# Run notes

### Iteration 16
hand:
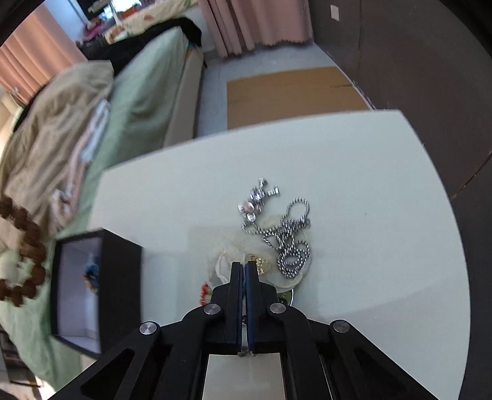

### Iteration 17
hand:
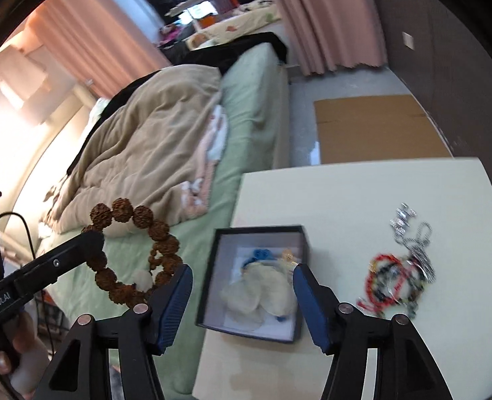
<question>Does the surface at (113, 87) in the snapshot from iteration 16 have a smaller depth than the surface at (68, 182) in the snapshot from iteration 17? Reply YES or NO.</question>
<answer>YES</answer>

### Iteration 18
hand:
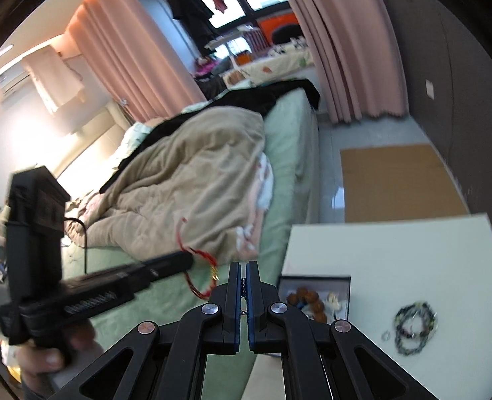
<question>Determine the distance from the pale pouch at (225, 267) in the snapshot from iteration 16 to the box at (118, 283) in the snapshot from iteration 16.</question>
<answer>0.099 m</answer>
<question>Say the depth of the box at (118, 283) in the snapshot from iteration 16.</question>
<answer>0.145 m</answer>
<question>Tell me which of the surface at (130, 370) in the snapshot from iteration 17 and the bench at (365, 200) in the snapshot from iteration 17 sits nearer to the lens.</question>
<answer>the surface at (130, 370) in the snapshot from iteration 17</answer>
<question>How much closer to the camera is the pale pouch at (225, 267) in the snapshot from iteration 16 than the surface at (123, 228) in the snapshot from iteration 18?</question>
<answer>0.419 m</answer>
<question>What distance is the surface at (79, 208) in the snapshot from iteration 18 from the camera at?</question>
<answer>1.028 m</answer>
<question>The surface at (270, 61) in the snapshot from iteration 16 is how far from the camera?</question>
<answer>1.125 m</answer>
